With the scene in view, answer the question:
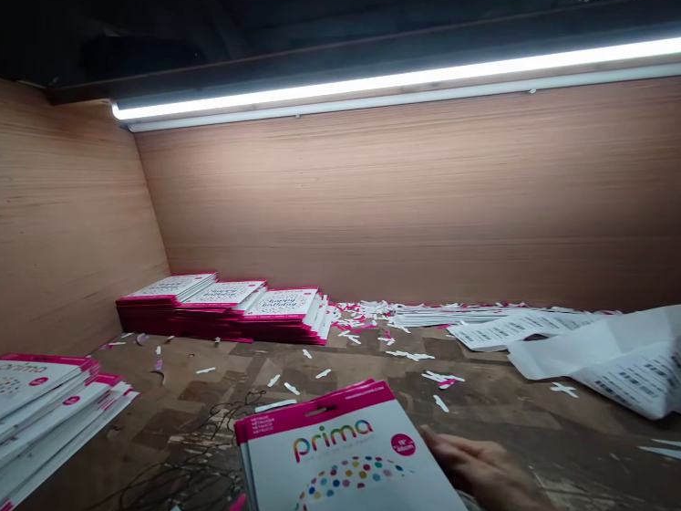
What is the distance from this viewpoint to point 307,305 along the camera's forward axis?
59.9cm

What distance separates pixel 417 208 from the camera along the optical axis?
664 millimetres

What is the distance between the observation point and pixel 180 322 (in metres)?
0.551

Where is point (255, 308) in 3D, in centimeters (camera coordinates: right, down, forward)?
(-18.5, 15.3, 59.9)

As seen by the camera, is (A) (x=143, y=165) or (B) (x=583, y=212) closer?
(A) (x=143, y=165)

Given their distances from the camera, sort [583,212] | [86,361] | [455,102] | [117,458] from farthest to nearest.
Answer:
[583,212]
[455,102]
[86,361]
[117,458]

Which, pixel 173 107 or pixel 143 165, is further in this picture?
pixel 143 165

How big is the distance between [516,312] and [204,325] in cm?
64.2

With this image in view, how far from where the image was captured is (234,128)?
1.856 feet

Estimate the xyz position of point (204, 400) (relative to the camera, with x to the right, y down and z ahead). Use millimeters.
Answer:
(-202, 286, 395)

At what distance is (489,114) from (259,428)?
2.354ft

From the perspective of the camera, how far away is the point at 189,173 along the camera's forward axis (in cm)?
60.8

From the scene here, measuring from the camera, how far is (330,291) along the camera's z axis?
0.739 meters

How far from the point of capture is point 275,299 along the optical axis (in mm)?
647

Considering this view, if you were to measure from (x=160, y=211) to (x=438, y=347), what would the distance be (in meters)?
0.732

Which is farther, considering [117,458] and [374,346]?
[374,346]

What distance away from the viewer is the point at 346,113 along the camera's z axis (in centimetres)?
56.5

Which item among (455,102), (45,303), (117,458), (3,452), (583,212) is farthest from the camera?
(583,212)

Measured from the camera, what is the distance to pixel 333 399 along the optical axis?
0.272 metres

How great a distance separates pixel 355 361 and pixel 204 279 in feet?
1.418

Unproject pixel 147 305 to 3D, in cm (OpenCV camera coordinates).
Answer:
(-41.1, 14.2, 54.9)

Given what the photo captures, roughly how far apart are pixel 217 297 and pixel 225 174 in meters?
0.363

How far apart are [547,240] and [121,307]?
944 millimetres
